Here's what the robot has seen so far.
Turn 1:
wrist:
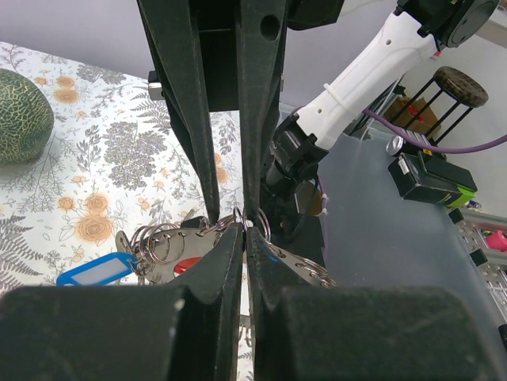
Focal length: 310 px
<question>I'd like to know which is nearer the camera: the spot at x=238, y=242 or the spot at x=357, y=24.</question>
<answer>The spot at x=238, y=242</answer>
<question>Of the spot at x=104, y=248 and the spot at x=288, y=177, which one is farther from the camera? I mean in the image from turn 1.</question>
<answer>The spot at x=288, y=177</answer>
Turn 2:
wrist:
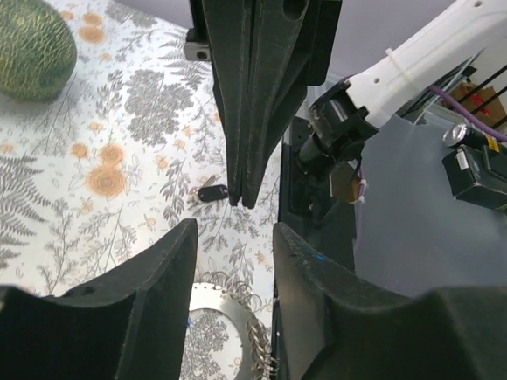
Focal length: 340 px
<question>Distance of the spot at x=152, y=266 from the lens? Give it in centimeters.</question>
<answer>9.1 cm</answer>
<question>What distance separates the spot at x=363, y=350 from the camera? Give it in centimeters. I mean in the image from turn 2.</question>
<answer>5.2 cm</answer>
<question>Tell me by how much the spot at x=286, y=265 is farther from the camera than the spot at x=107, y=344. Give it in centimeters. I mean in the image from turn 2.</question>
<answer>5.4 cm</answer>
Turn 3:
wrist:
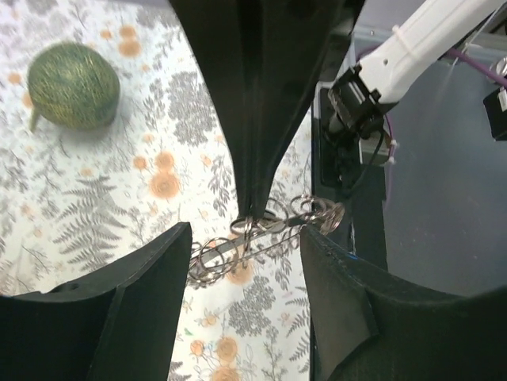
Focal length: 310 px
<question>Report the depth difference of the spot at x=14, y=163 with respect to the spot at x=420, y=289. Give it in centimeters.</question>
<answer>39.2 cm</answer>
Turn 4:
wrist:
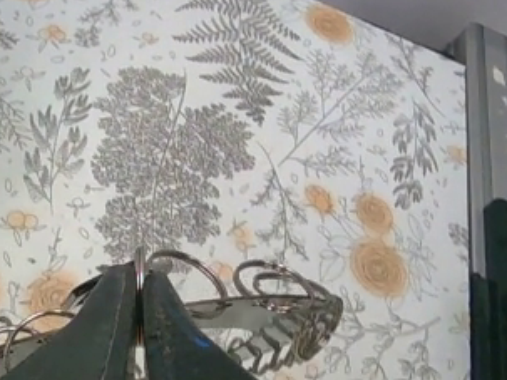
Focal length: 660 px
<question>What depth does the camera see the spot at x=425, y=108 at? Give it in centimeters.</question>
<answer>53.2 cm</answer>
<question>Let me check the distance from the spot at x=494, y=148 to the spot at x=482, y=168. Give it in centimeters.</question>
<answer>2.9 cm</answer>
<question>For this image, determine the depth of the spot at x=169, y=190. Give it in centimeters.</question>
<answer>39.2 cm</answer>
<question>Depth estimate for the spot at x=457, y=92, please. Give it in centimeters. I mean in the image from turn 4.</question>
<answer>55.8 cm</answer>
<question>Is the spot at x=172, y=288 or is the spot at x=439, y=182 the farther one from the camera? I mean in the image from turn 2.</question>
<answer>The spot at x=439, y=182</answer>
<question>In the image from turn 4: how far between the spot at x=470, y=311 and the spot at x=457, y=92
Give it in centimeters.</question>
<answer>19.8 cm</answer>
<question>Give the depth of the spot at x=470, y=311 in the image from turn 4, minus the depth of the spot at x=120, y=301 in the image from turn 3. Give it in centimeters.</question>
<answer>36.8 cm</answer>
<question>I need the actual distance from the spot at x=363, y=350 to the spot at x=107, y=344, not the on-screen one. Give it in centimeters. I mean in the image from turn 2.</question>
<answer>3.9 cm</answer>
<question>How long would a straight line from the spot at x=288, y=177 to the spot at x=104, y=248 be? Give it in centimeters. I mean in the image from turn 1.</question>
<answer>29.8 cm</answer>
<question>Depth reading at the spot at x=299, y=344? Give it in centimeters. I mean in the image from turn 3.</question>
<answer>42.9 cm</answer>
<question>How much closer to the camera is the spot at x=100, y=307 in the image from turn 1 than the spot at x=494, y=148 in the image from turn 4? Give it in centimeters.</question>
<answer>50.7 cm</answer>
